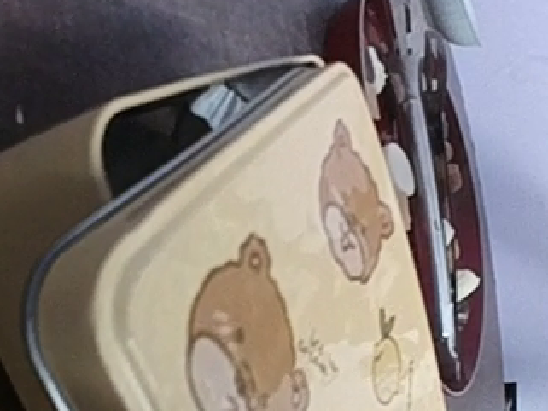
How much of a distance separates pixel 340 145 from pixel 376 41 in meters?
0.28

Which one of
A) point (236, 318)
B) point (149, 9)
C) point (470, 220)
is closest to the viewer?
point (236, 318)

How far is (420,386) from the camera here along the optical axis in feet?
0.57

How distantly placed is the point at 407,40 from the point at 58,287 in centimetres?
38.1

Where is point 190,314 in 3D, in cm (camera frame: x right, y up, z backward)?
(-1.2, -1.6, -8.1)

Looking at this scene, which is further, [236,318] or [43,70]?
[43,70]

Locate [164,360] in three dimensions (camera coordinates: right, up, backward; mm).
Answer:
(-15, -21, -74)

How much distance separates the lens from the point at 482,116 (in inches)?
32.97

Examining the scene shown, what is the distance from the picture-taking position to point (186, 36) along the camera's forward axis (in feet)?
0.68

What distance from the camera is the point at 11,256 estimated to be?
99 mm

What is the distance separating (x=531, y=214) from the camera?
0.80 meters

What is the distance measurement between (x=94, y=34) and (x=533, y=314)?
2.595 ft

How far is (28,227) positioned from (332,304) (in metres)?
0.07

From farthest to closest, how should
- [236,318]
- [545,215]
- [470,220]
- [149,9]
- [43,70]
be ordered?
[545,215] > [470,220] > [149,9] > [43,70] > [236,318]

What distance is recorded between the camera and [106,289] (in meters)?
0.07

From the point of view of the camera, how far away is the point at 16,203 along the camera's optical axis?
95mm

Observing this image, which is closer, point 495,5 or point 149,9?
point 149,9

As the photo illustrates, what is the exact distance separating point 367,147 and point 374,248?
0.089 feet

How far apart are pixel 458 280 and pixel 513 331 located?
47.5 centimetres

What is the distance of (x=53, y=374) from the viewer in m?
0.07

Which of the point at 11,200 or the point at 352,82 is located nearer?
the point at 11,200

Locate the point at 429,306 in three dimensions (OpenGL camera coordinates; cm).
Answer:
(10.6, -6.5, -37.5)

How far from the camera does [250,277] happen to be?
9.7cm
